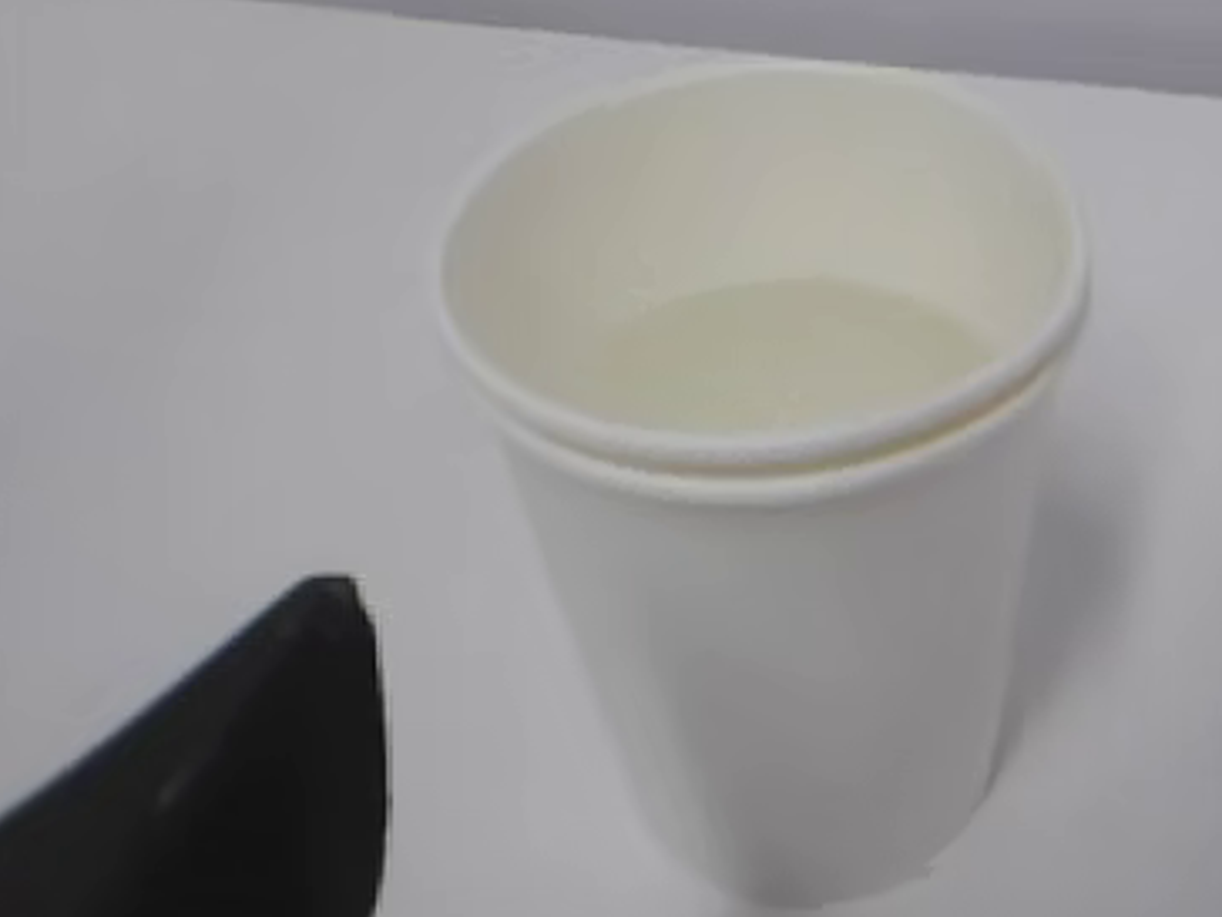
the cup physical width (cm): 6.2
the cup size along longest axis (cm): 10.4
camera range to the cup (cm): 22.8
